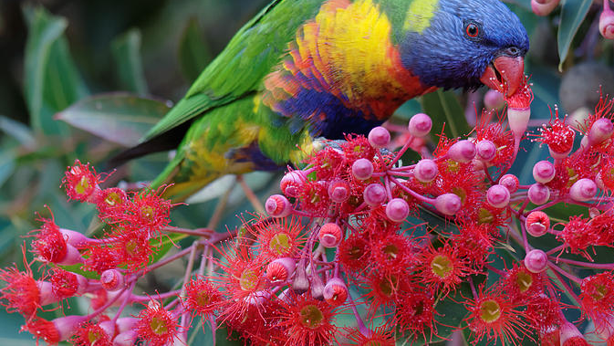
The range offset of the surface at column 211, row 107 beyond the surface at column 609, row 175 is 13.5 cm.
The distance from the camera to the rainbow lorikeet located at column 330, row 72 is 48.3 cm.
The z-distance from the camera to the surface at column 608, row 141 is 40.2 cm.
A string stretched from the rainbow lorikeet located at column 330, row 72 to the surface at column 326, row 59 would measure 0.7 cm.
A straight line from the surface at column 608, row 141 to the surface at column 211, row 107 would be 21.5 cm long.
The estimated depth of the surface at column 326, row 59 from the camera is 48.6 cm.
